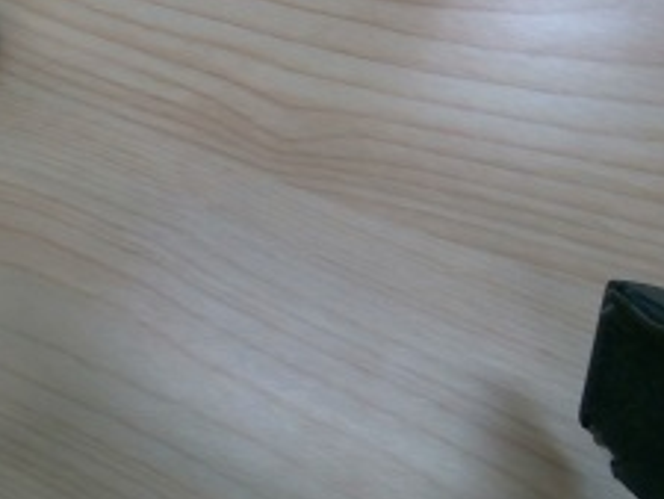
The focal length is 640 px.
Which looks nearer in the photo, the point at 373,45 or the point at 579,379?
the point at 579,379

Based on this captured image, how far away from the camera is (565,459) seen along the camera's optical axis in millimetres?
110

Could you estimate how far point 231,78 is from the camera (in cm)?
14.4

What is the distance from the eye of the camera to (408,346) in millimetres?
117

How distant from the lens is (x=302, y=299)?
0.391 ft

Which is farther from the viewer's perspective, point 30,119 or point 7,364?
point 30,119

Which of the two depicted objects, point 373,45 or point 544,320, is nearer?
point 544,320

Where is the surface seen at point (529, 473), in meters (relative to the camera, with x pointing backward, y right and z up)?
(-0.108, 0.031, -0.036)

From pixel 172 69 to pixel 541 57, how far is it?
8.3cm

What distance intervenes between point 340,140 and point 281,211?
0.022m

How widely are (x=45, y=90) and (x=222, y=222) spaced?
0.054 meters

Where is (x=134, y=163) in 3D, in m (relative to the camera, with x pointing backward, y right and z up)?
(-0.130, -0.041, 0.018)

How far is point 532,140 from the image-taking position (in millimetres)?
143

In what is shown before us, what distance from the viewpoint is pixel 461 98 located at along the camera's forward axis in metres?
0.147

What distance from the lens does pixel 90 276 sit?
4.58 inches

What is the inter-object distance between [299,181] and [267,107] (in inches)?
0.82

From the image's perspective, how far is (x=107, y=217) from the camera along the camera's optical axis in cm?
12.3

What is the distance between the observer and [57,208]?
0.123 meters

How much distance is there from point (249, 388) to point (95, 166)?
5.7 cm

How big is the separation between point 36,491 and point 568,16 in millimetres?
153

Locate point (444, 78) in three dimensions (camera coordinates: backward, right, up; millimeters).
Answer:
(-149, 24, 38)
